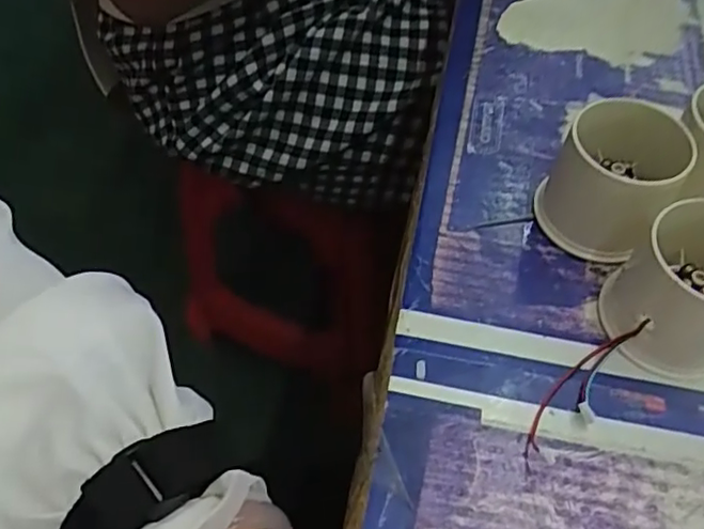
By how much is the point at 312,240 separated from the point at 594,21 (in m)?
0.51

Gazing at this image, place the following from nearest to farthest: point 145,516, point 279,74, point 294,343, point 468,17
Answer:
point 145,516, point 468,17, point 279,74, point 294,343

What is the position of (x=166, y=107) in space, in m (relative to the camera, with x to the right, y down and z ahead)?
(-0.162, -0.137, 0.573)

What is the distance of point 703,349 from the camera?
0.26 m

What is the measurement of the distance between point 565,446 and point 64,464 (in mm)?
179

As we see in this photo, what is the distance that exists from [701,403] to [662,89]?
189 millimetres

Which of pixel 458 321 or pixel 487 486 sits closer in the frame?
pixel 487 486

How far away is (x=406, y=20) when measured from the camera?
0.54 meters

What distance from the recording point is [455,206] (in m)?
0.32

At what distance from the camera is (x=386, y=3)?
1.761ft

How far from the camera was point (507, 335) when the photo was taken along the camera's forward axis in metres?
0.28

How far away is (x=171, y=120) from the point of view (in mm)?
572

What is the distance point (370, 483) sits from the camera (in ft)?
0.81

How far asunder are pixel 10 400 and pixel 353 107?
0.38m

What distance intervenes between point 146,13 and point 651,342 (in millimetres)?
530

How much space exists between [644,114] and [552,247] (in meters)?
0.07

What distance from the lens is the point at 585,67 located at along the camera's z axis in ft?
1.25

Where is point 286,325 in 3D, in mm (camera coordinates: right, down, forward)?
(-94, 88, 953)

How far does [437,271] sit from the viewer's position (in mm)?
296

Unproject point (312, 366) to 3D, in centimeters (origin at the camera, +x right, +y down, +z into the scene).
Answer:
(-5.8, 14.9, 97.1)

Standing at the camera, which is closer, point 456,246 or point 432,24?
point 456,246

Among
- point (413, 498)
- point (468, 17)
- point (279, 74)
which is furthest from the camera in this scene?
point (279, 74)

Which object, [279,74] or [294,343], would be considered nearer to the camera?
[279,74]
